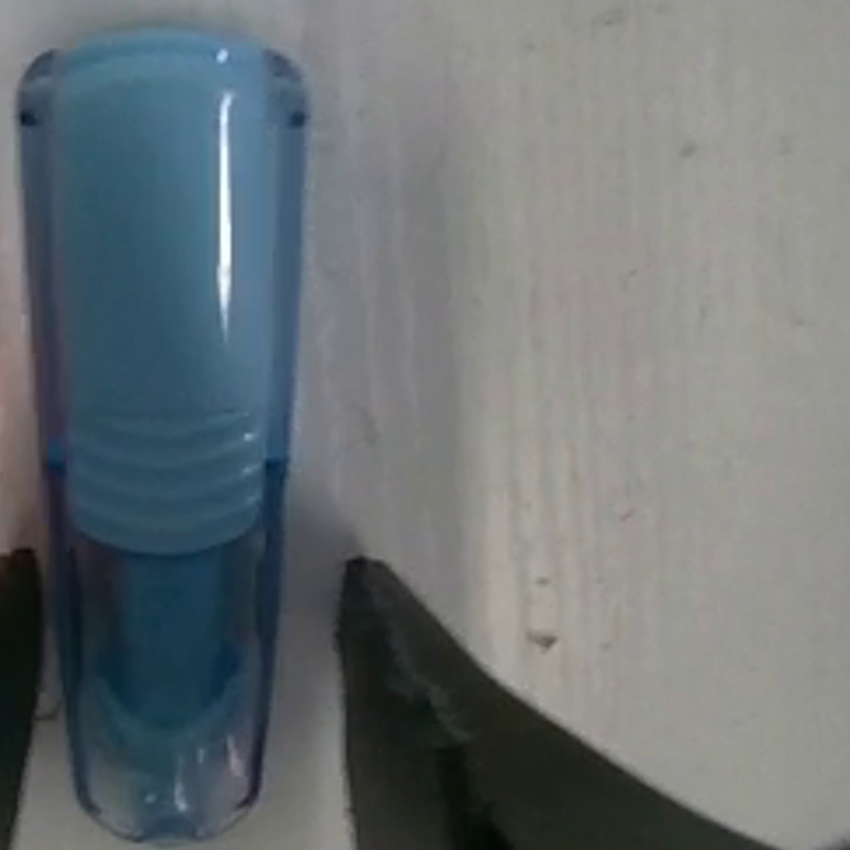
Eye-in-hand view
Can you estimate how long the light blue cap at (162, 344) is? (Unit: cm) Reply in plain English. The longest measurement of the light blue cap at (162, 344) is around 8.2 cm.
